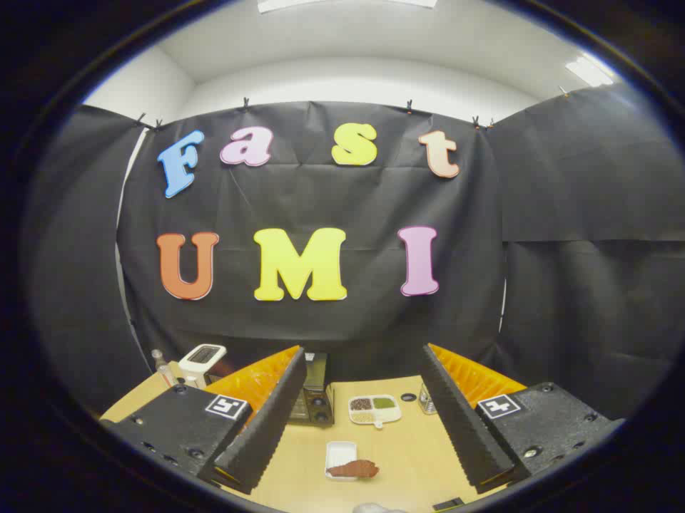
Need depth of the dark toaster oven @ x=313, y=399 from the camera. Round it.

44 centimeters

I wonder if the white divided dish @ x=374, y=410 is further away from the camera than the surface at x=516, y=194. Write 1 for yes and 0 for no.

0

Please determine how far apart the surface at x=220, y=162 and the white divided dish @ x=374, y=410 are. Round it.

120 centimeters

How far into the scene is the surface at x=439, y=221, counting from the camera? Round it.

85 centimeters

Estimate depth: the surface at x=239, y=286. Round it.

81 centimeters

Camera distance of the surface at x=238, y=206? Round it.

82 centimeters

